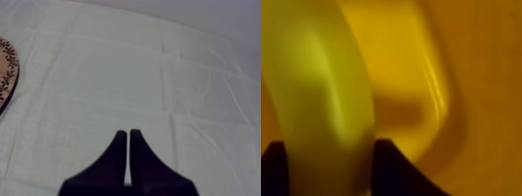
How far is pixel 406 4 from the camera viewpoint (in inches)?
8.91

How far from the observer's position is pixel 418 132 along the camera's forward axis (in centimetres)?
24.0

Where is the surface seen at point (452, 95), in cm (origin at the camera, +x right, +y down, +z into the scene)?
(4.1, -0.2, 24.1)

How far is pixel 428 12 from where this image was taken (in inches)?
9.04

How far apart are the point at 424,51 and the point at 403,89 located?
28 mm

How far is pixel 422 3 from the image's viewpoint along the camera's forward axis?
0.23 metres

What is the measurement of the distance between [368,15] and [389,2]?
16mm

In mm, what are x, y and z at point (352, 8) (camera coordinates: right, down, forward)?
(-24, -56, 221)

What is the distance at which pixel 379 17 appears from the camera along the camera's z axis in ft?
0.74

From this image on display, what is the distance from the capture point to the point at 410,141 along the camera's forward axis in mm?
240

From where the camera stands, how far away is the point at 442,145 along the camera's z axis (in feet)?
0.81

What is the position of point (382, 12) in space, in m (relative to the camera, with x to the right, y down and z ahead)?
(-0.005, -0.054, 0.225)

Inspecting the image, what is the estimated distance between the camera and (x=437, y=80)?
23.5cm

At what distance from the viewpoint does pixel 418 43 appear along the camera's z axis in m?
0.23
